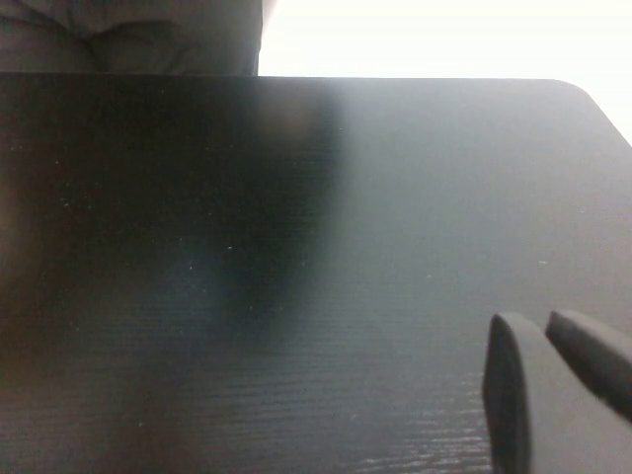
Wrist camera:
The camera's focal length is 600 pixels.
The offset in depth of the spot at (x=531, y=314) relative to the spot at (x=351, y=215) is -8.4 centimeters.
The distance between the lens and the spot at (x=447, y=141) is 48.1 centimeters.
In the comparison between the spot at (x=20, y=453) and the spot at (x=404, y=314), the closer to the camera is the spot at (x=20, y=453).
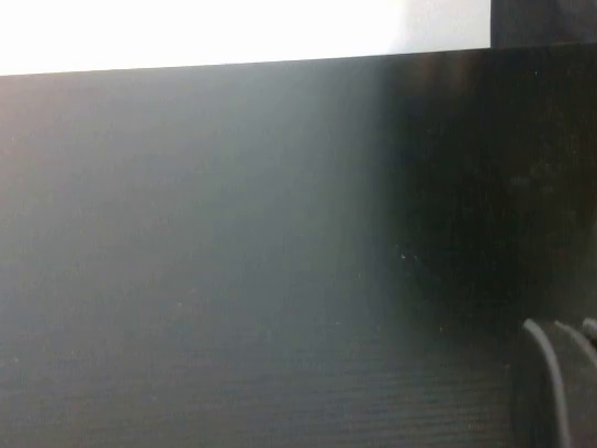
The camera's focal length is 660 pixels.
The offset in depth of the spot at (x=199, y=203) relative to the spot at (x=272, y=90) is -9.6 centimeters.
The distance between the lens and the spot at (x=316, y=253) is 38.0 centimeters.
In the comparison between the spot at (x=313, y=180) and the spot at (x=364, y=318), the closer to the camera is the spot at (x=364, y=318).
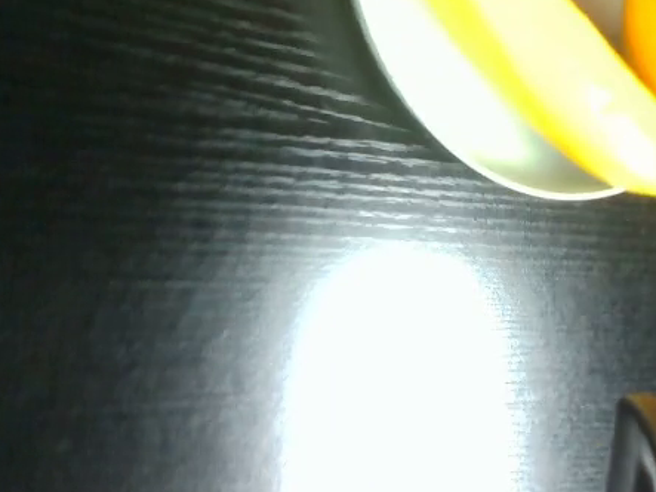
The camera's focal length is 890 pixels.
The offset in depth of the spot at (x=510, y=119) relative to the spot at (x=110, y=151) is 5.1 centimeters.
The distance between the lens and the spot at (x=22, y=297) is 26.0 centimeters.
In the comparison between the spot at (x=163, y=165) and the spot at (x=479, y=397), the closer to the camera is the spot at (x=163, y=165).
